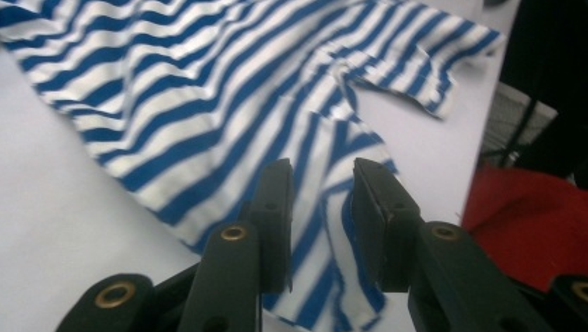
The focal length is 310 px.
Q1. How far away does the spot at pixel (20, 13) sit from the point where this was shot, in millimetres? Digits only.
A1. 176

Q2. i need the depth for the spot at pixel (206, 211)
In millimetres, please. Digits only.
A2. 127

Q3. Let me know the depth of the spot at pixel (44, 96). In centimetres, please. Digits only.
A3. 15.7

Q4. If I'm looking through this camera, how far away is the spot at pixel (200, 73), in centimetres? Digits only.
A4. 18.0

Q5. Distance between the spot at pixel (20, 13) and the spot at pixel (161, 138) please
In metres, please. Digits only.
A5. 0.128

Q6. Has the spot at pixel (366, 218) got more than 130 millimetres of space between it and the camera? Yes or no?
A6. No.

